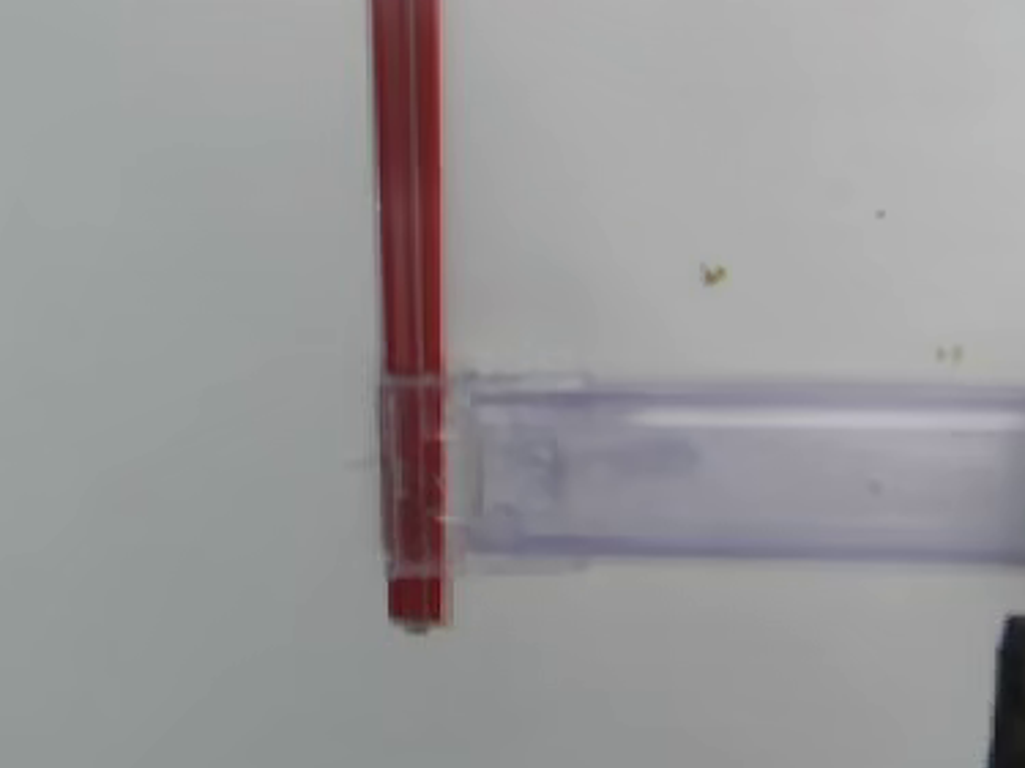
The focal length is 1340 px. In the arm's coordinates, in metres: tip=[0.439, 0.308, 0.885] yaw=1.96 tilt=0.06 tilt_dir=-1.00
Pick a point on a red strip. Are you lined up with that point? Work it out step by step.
Red strip: pixel (405, 170)
Where the gripper would land: (515, 312)
Error right in the picture ≈ -0.018 m
Error up in the picture ≈ 0.024 m
Picture right, in the arm's axes = (cos(yaw), sin(yaw)) = (cos(1.96), sin(1.96)) = (-0.379, 0.925)
Picture up, in the arm's axes = (-sin(yaw), cos(yaw)) = (-0.925, -0.379)
Move = error right * picture right + error up * picture up = -0.018 * (-0.379, 0.925) + 0.024 * (-0.925, -0.379) = (-0.015, -0.026) m
Goal = tip + move = (0.439, 0.308) + (-0.015, -0.026) = (0.424, 0.282) m
Length of the move = sqrt((-0.015)^2 + (-0.026)^2) = 0.030 m
Lined up (within 0.02 m)? 0.030 >= 0.02, so no
